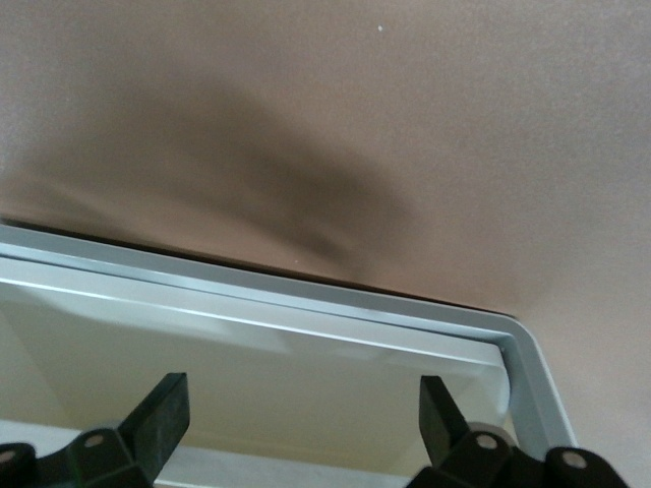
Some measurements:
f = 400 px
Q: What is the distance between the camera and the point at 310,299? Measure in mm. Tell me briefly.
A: I'd say 185 millimetres.
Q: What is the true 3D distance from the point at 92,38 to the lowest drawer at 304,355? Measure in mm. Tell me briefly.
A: I'd say 154 millimetres.
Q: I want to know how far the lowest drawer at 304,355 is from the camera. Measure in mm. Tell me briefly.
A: Close to 196 millimetres.
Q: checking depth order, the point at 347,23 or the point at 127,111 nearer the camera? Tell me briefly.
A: the point at 347,23
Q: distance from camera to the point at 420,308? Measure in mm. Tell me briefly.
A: Roughly 191 millimetres.
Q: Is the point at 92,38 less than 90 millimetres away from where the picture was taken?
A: Nope.
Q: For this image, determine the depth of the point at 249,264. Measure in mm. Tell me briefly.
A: That's 193 millimetres.
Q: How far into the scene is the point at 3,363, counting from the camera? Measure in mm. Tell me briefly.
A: Somewhere near 218 millimetres.
